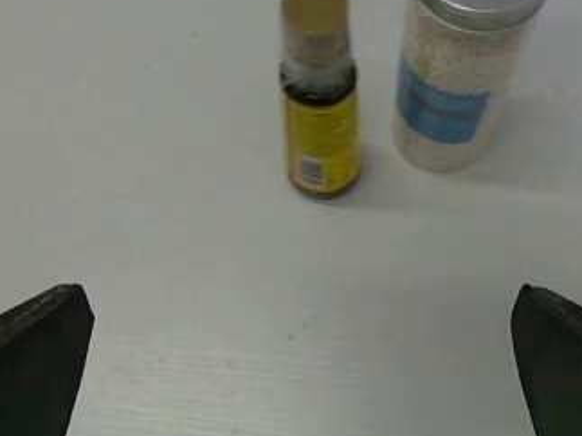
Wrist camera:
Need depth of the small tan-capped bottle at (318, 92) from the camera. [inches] Approximately 12.4 inches
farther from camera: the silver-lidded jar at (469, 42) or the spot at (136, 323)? The spot at (136, 323)
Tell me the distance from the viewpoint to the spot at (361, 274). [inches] Approximately 15.5 inches
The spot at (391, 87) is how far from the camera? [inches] Approximately 17.3 inches
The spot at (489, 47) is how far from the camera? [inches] Approximately 11.9 inches
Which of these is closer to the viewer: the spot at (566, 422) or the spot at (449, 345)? The spot at (566, 422)
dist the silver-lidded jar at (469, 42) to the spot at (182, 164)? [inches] Approximately 7.7 inches
